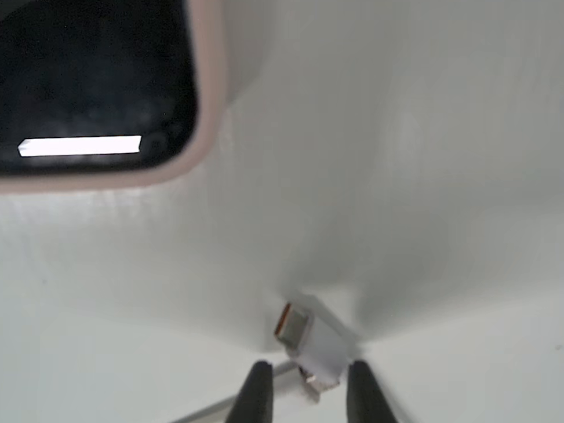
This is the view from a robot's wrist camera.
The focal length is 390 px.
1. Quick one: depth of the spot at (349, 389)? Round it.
9 cm
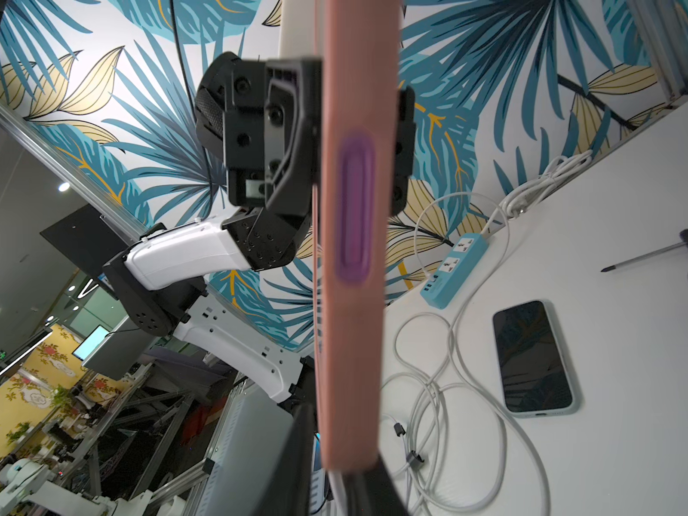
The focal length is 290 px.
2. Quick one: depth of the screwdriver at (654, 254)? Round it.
37 cm
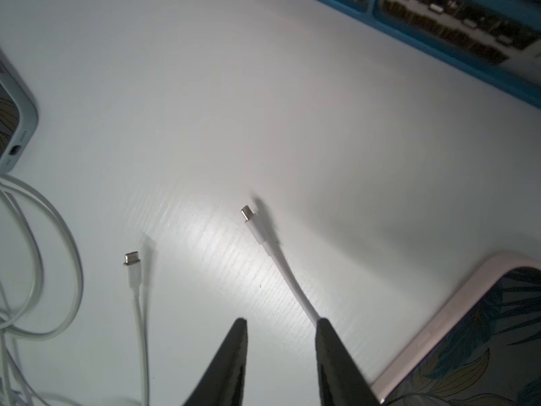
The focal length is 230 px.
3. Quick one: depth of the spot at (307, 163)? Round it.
14 cm
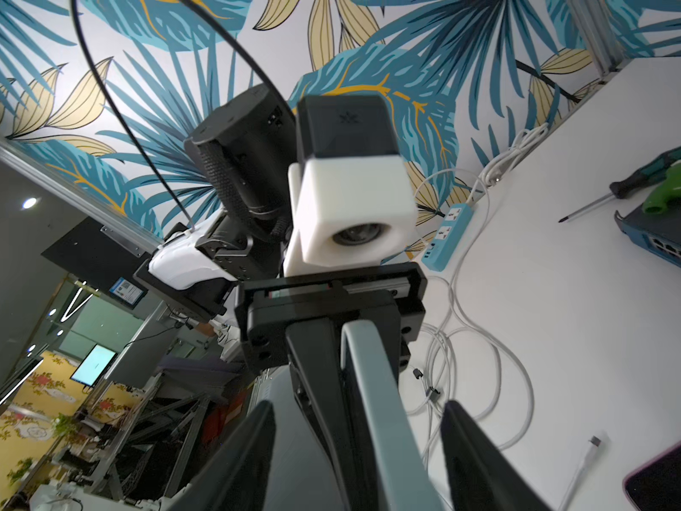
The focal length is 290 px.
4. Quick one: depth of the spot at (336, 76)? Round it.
60 cm
